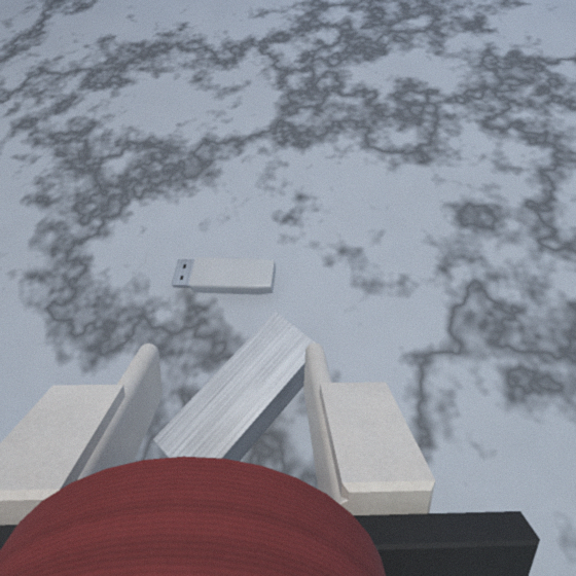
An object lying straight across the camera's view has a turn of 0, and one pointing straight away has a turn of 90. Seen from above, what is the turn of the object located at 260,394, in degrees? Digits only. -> 48
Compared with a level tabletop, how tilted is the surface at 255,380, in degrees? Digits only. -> 0
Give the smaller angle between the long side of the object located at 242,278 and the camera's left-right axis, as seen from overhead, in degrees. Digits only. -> 5
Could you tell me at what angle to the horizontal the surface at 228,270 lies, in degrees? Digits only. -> 0
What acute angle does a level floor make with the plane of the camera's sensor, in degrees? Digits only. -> 30
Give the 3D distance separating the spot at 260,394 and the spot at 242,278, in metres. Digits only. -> 0.059
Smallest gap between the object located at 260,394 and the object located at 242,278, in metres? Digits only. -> 0.020
